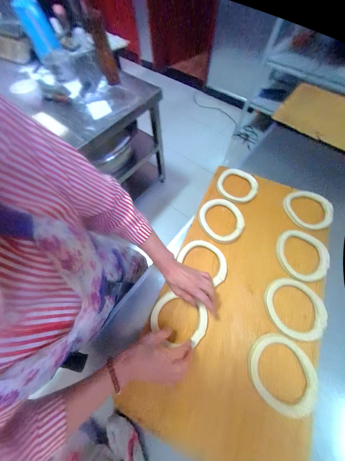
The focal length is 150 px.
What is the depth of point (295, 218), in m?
0.49
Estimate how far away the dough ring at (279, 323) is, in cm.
38.7
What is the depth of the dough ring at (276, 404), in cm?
34.0
